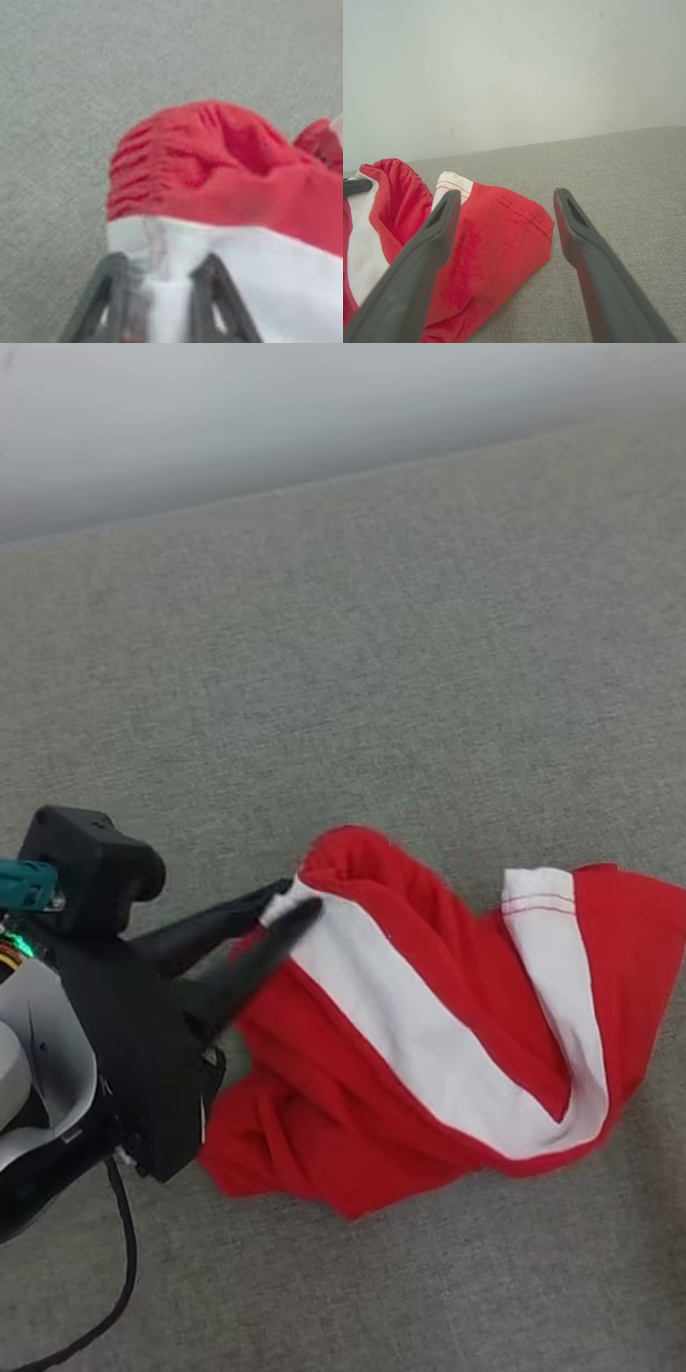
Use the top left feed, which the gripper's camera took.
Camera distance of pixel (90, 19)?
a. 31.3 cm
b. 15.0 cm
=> a.
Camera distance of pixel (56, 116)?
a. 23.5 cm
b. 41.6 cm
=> a.
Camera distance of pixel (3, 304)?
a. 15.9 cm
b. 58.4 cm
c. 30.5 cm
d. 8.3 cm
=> a.
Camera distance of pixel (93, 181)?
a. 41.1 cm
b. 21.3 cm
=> b.
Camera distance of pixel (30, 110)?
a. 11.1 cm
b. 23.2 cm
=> b.
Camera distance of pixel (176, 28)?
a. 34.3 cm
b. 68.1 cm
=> a.
